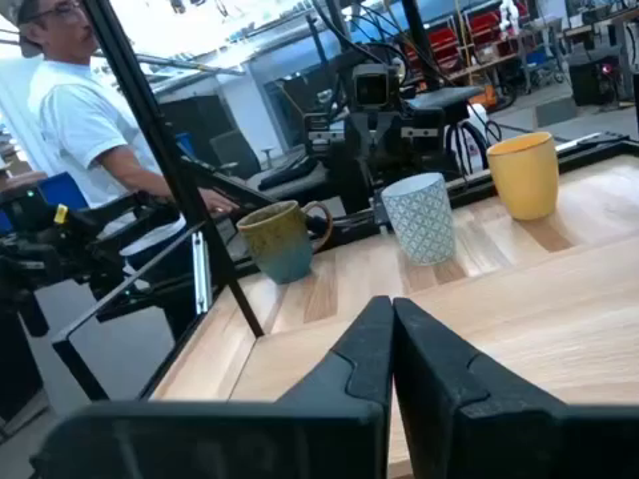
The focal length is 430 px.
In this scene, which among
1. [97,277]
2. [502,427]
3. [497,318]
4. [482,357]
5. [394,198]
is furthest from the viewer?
[97,277]

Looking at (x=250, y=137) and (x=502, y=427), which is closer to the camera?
(x=502, y=427)

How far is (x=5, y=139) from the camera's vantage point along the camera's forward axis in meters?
3.38

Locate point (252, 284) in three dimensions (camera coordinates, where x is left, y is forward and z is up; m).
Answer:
(0.126, 0.834, -0.085)

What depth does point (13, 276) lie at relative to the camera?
754 mm

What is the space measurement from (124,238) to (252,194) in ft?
1.25

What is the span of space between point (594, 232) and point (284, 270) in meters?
0.47

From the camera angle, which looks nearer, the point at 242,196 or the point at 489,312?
the point at 489,312

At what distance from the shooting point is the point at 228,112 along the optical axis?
17.242 feet

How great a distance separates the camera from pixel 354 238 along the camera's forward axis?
2.761 ft

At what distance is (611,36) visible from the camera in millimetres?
4468

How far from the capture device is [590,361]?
0.863 ft

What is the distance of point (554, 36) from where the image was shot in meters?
4.94

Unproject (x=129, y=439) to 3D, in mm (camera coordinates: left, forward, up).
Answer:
(15, 36, -16)

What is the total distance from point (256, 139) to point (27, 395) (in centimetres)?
336.6

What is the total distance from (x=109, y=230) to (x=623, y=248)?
1002mm

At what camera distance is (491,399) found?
57 millimetres
